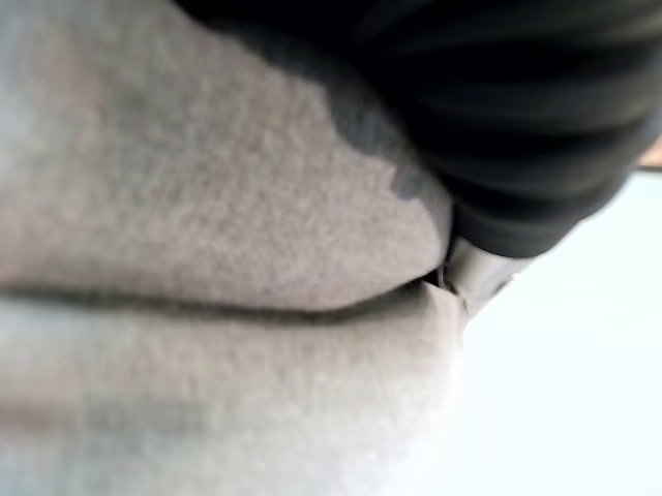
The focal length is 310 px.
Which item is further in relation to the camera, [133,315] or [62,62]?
[133,315]

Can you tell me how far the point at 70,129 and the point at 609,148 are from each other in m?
0.10

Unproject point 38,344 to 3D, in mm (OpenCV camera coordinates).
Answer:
(-66, 19, 69)

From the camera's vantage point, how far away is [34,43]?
0.166 feet

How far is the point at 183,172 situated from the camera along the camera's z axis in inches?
2.67

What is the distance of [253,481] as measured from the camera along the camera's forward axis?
8.1 centimetres

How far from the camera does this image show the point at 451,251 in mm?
81

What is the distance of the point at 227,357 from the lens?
82mm

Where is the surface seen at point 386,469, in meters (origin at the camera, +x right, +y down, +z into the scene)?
(0.012, 0.054, 0.079)

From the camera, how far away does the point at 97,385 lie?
71mm

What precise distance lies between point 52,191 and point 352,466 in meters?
0.09

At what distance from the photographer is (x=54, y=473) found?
0.210 ft

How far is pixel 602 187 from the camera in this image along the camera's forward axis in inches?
2.48

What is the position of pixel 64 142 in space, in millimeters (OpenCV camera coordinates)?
(-53, -22, 61)

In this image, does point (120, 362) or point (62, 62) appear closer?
point (62, 62)

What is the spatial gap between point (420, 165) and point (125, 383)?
0.09 m

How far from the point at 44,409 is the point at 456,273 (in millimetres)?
100

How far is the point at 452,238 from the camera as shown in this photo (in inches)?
3.03

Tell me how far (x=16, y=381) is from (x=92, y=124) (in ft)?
0.18

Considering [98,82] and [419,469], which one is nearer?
[98,82]

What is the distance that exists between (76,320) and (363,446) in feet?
0.25
